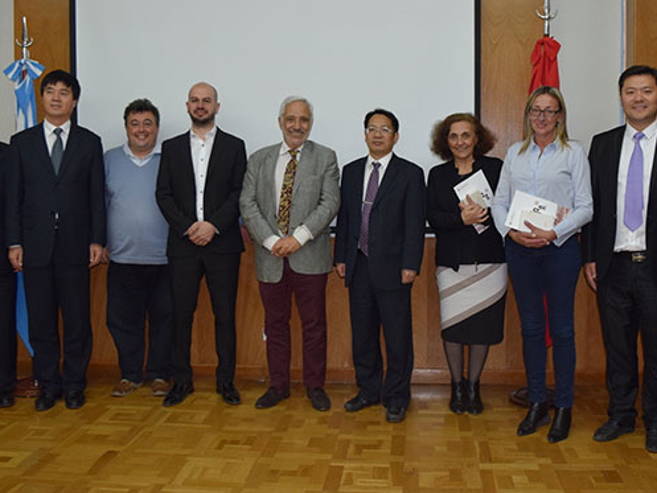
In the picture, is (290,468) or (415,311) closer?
(290,468)

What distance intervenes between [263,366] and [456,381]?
1352 millimetres

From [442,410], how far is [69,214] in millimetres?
2298

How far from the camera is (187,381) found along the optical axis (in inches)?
149

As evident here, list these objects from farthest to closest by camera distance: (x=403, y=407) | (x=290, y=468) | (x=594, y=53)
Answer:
1. (x=594, y=53)
2. (x=403, y=407)
3. (x=290, y=468)

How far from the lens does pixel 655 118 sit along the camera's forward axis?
2.89m

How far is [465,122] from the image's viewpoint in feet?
10.9

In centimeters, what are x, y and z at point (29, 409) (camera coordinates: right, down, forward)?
(-164, 89, 364)

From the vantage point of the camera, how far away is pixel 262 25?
4.19 metres

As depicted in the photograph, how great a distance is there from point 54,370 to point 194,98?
5.61 feet

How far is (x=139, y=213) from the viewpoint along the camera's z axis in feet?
12.4

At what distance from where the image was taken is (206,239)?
3538 mm

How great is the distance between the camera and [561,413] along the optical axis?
10.1 ft

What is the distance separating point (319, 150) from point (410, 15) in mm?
1190

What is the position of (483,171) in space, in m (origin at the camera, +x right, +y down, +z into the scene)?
(0.82, -0.40, 3.36)

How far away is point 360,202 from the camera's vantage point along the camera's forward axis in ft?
11.4

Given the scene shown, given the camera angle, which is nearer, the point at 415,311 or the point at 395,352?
the point at 395,352

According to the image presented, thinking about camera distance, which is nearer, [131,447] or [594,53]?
[131,447]

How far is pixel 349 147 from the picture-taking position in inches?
163

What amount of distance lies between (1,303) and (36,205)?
0.62 m

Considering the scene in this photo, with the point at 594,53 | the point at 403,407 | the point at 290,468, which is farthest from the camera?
the point at 594,53

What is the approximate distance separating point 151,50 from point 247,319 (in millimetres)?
1870

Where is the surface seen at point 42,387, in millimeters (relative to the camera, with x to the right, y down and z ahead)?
(-1597, 792, 3706)
